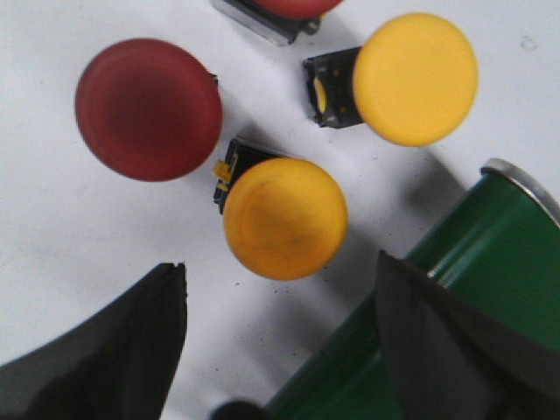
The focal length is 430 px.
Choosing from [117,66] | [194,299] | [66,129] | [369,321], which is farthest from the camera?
[194,299]

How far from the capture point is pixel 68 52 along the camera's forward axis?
0.177 metres

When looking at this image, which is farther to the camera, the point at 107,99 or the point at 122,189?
the point at 122,189

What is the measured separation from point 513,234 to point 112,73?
0.447 ft

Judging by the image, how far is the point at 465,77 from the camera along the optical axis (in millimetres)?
129

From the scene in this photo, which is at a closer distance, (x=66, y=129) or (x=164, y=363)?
(x=164, y=363)

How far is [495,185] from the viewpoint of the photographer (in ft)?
0.500

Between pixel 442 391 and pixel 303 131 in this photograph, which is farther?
pixel 303 131

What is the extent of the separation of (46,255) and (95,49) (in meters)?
0.093

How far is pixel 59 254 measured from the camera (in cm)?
19.4

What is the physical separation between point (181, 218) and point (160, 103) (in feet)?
0.307

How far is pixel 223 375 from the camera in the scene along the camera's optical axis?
22.0cm

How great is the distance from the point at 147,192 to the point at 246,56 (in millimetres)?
75

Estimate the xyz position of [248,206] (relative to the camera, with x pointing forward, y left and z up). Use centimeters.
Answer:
(12.5, 1.0, -0.5)

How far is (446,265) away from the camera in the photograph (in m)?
0.150

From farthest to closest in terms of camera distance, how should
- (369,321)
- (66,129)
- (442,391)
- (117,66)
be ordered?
(66,129), (369,321), (117,66), (442,391)

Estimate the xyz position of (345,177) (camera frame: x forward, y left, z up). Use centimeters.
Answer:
(21.0, -3.1, 0.7)

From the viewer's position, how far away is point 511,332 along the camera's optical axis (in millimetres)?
79

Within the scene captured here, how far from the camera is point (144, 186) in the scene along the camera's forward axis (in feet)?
0.636

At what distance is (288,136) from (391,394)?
11.4 centimetres

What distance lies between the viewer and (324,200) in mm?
129

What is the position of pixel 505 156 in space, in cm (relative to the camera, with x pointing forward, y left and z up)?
(22.3, -11.5, 1.8)

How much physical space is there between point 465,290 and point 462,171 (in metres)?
0.088
